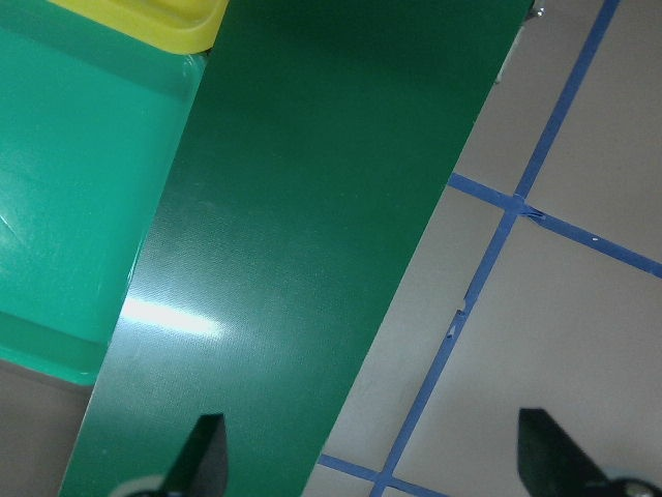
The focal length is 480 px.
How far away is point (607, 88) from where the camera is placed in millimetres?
340

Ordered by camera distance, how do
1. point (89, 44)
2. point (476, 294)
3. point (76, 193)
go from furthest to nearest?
point (476, 294) → point (76, 193) → point (89, 44)

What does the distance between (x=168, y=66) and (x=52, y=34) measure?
0.08 meters

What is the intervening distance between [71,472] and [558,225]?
1.239 feet

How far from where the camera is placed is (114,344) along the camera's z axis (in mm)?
292

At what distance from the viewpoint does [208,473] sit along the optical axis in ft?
0.41

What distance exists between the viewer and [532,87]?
33.8 centimetres

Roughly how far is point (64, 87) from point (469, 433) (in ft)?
1.31

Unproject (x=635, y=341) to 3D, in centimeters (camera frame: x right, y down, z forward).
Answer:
(24.3, 7.4, 38.5)

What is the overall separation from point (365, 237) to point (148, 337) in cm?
14.4

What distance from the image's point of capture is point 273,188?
27.4 cm

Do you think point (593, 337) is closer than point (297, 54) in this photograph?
No

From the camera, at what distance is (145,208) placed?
343 mm

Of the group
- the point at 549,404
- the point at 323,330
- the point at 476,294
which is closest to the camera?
the point at 323,330

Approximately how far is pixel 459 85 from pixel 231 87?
125mm

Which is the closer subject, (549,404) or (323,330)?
(323,330)

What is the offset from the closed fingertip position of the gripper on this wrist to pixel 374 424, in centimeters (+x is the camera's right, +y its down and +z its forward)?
(2.2, 8.5, 23.1)

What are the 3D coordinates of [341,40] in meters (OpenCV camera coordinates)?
(0.005, -0.112, 0.259)

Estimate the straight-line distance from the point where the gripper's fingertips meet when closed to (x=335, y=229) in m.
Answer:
0.14

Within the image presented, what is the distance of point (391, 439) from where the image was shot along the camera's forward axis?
0.40 meters

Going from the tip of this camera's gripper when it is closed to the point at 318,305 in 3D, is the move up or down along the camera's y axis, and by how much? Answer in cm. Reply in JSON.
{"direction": "up", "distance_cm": 2.3}

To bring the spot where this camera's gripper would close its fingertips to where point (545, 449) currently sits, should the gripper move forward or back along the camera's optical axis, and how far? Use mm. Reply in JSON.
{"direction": "back", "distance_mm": 35}

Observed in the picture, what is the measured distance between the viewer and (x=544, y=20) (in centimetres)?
32.9

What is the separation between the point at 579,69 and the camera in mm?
336

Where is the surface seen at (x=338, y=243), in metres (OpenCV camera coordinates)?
(0.003, -0.003, 0.281)

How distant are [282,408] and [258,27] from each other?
0.22 meters

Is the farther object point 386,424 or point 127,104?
point 386,424
